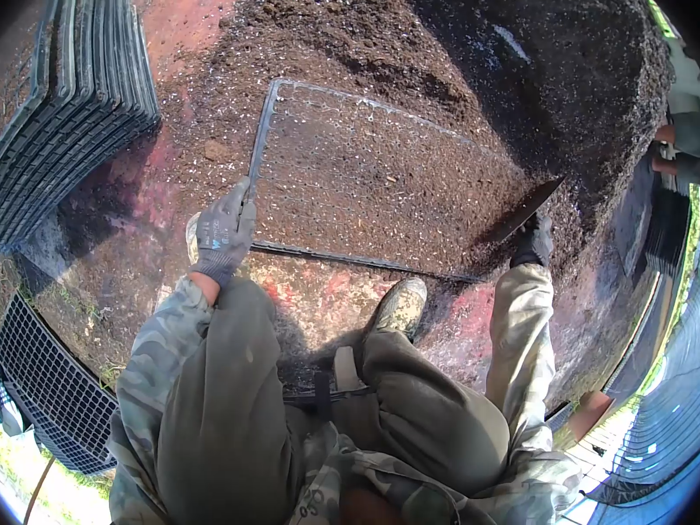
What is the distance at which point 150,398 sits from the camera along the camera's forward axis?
0.623 ft

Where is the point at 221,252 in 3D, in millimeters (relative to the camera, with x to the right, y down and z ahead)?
(-180, -14, 347)

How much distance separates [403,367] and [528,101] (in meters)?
0.579

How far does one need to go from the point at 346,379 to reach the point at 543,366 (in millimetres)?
333

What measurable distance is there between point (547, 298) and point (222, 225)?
515mm

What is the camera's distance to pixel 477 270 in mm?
522

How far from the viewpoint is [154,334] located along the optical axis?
0.256 metres

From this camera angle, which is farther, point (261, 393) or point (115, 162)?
point (115, 162)

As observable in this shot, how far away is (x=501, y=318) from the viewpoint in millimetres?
375

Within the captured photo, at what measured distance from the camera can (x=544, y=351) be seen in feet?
0.900

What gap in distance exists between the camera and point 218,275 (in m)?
0.350

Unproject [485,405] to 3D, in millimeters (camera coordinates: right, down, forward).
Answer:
(134, 139, 213)

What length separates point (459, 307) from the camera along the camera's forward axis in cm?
61.7

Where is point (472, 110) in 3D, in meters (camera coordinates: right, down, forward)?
(0.226, -0.279, 0.400)

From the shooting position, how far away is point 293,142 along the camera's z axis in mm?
373

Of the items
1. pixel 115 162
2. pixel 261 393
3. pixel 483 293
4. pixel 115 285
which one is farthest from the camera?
pixel 483 293

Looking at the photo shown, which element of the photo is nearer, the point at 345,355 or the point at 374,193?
the point at 374,193

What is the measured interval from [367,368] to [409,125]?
426mm

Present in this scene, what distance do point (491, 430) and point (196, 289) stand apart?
1.225 feet

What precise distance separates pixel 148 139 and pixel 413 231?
511 mm

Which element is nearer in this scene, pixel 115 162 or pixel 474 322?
pixel 115 162

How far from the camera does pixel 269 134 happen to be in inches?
14.17

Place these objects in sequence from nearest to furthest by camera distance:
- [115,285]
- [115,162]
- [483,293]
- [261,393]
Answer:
[261,393]
[115,162]
[115,285]
[483,293]
